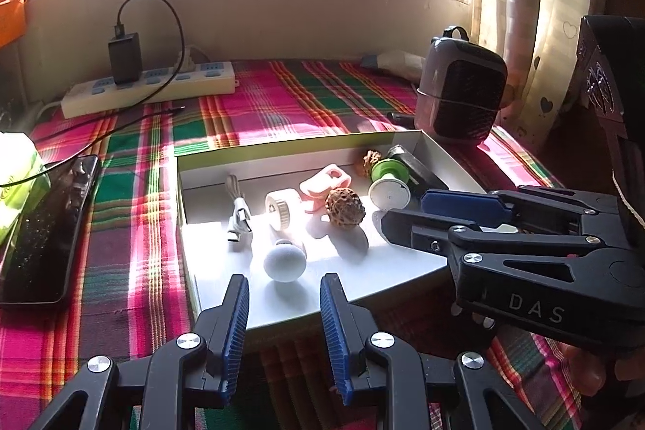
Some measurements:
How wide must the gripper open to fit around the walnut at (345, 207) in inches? 1.0
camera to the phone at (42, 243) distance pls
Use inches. 6.9
